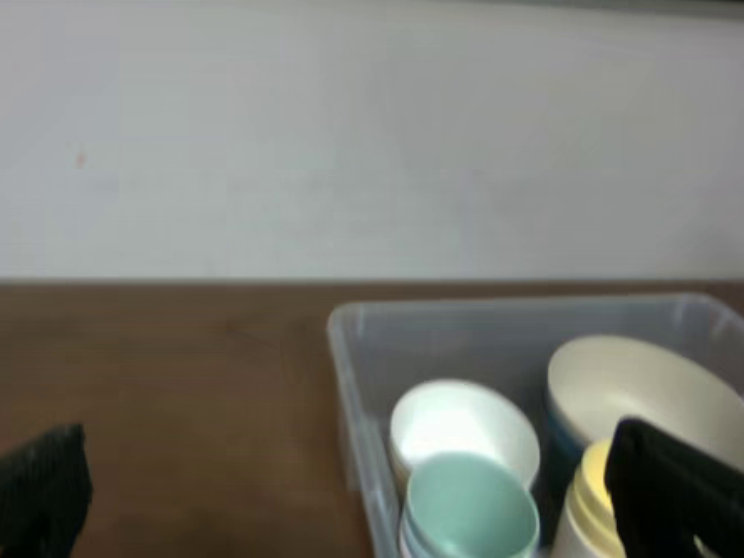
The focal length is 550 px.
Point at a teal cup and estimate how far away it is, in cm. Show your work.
Pixel: (470, 518)
Endpoints: (406, 505), (535, 505)
Size in the image = 535 − 406 = 129 px
Real size ≈ 7.5 cm
Depth = focal length × real size / size in the image = 550 × 7.5 / 129 = 32.0 cm
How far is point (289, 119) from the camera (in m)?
0.633
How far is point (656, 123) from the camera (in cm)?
68.8
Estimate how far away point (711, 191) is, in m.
0.752
